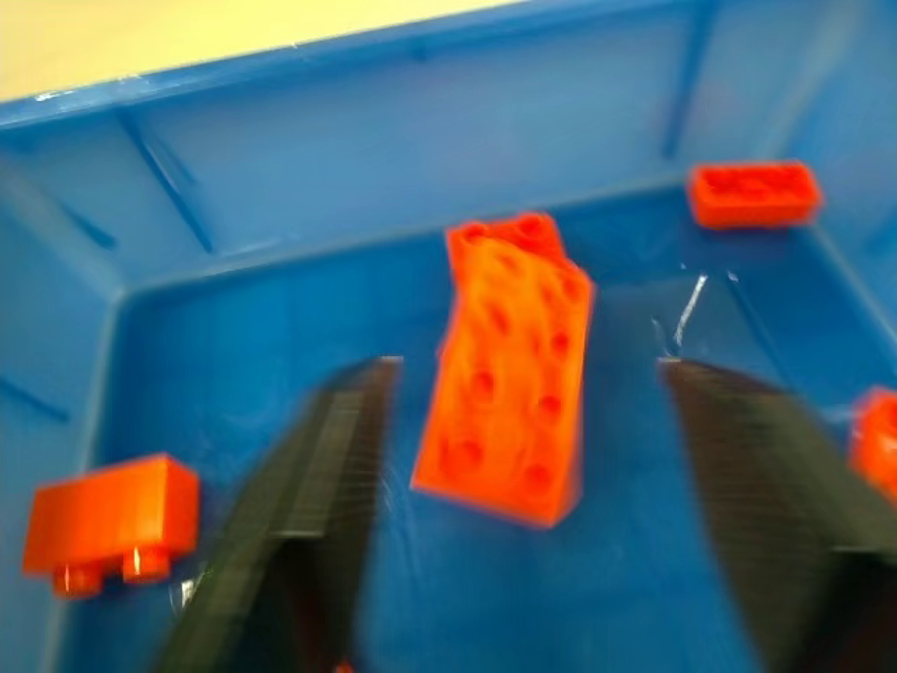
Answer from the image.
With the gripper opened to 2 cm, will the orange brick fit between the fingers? no
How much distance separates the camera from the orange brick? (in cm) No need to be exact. 13 cm
